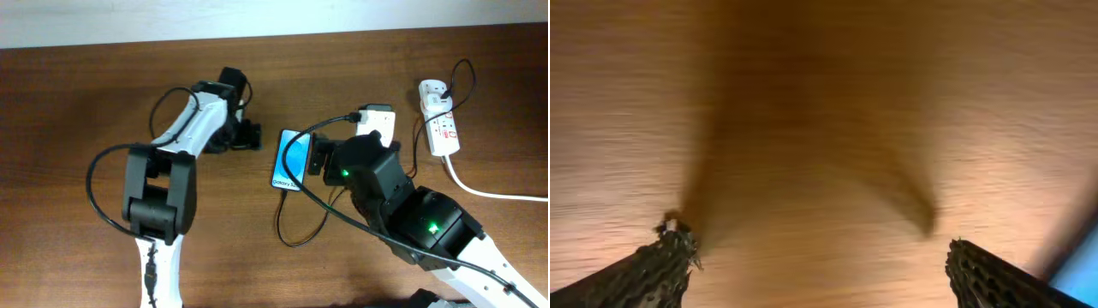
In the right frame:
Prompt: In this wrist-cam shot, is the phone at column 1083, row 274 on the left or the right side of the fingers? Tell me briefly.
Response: Right.

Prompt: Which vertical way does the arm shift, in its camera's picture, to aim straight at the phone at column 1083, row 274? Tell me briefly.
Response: Down from the camera's view.

